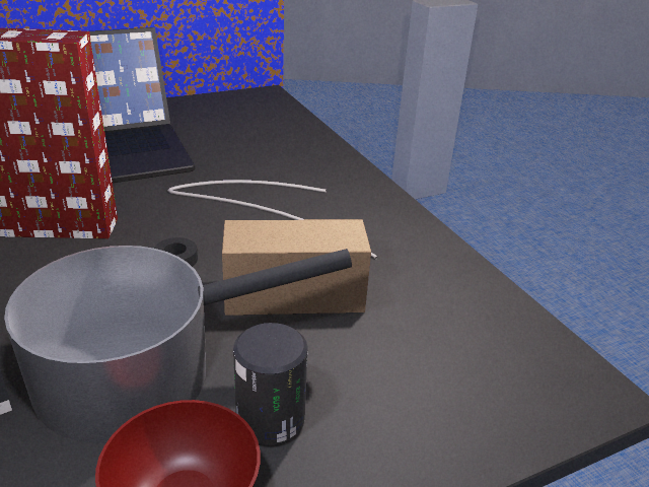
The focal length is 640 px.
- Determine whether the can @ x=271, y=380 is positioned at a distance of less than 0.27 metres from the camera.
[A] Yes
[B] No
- B
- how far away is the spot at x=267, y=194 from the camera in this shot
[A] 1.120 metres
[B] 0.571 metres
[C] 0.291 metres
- A
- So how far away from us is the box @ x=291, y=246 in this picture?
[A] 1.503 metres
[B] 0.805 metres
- B
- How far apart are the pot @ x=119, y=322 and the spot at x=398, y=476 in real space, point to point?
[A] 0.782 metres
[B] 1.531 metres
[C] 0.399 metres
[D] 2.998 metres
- C
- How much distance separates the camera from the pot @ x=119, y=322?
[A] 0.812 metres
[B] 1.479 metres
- A
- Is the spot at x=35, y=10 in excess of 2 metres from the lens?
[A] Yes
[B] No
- B
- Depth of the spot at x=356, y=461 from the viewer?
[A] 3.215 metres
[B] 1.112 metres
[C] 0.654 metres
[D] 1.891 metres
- C
